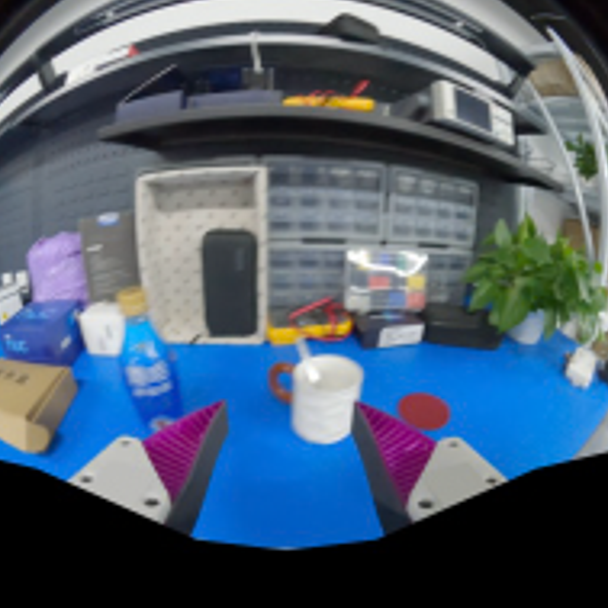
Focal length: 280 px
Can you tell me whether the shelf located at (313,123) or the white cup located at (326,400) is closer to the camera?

The white cup

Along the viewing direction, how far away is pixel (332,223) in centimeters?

60.1 centimetres

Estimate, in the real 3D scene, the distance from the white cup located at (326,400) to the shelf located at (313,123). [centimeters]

46.2 centimetres

